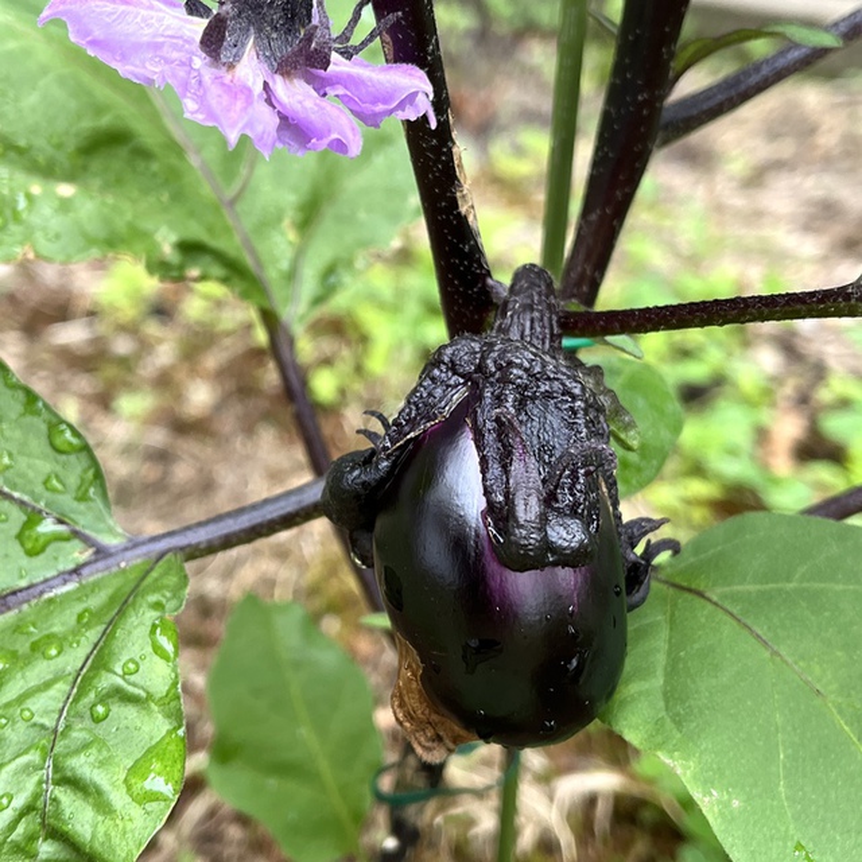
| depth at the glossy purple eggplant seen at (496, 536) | 24cm |
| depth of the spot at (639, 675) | 28cm |
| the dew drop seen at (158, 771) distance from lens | 27cm |
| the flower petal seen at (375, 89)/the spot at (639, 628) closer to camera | the flower petal seen at (375, 89) |
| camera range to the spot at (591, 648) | 24cm |
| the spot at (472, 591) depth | 24cm |
